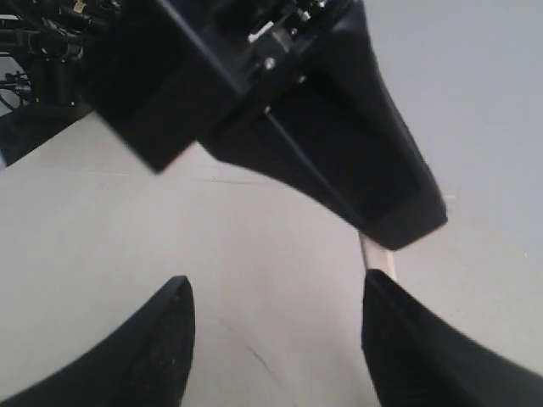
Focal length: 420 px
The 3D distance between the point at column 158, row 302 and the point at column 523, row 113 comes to 57.4 centimetres.
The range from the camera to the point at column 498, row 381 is 6.6 centimetres.
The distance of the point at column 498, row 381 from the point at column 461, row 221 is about 58.4 centimetres.
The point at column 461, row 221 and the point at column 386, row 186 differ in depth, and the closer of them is the point at column 386, row 186.
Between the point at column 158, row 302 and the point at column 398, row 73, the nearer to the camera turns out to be the point at column 158, row 302.
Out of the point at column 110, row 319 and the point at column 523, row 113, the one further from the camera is the point at column 523, row 113.
